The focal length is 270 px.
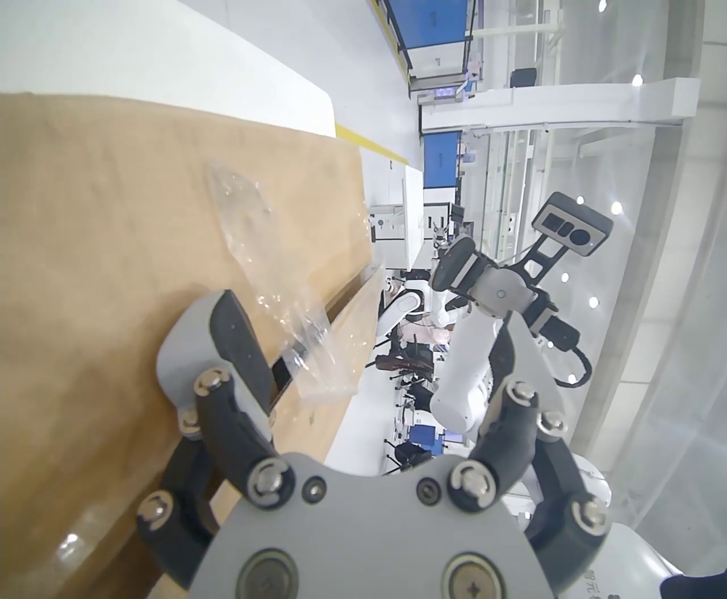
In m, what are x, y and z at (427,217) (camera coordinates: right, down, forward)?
(0.587, -0.861, 2.843)

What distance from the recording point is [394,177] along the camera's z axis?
4.031 m

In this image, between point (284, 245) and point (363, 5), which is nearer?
point (284, 245)

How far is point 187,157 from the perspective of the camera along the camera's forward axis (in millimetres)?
88

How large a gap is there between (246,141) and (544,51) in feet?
22.279

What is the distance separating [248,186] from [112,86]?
19.6 cm

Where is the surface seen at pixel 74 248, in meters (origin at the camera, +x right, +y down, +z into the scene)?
(-0.071, -0.012, 0.061)

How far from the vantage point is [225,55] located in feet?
0.942

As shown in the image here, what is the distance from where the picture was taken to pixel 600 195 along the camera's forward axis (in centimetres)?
483.6

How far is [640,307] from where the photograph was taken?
416.1cm

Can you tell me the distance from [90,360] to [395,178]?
14.382ft

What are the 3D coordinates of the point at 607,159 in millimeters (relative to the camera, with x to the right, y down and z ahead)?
(4241, -2535, 4586)

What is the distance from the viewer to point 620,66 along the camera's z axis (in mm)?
3660

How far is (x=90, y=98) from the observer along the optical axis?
0.060 m

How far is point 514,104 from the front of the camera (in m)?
4.494

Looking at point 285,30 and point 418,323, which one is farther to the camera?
point 418,323

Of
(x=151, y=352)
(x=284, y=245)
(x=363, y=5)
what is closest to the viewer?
(x=151, y=352)

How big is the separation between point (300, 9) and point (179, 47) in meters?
1.987

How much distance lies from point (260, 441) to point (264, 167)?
11.7 cm

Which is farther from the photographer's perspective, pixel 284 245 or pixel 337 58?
pixel 337 58

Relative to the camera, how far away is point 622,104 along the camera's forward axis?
3630 millimetres

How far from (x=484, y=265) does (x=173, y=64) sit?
35.4 cm

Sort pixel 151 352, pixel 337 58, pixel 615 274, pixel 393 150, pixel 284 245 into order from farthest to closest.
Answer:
1. pixel 615 274
2. pixel 393 150
3. pixel 337 58
4. pixel 284 245
5. pixel 151 352
